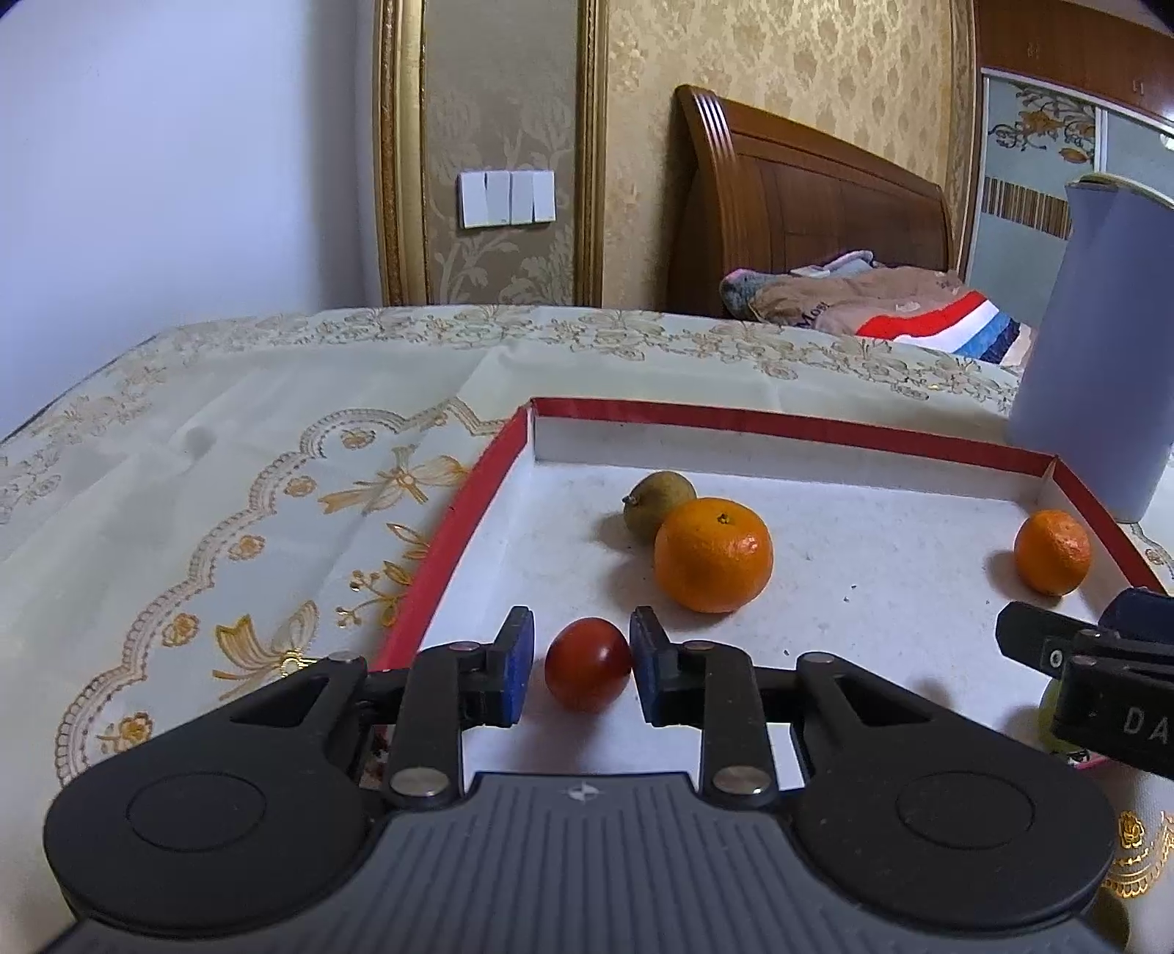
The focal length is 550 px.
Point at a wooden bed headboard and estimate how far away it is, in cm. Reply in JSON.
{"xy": [800, 221], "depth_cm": 120.6}
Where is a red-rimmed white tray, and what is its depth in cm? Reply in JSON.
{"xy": [456, 544], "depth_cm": 18.9}
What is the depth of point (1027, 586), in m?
0.20
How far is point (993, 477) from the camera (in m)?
0.26
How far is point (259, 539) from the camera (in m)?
0.23
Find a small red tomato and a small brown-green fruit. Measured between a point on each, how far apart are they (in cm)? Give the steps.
Small red tomato: pixel (588, 665), depth ≈ 14.0 cm
Small brown-green fruit: pixel (657, 496), depth ≈ 21.9 cm
Offset in the image plane ≈ 5.2 cm
Depth offset = 21.9 - 14.0 = 7.9 cm
Straight-line distance = sqrt(offset in the image plane^2 + depth offset^2) = sqrt(5.2^2 + 7.9^2) = 9.5 cm
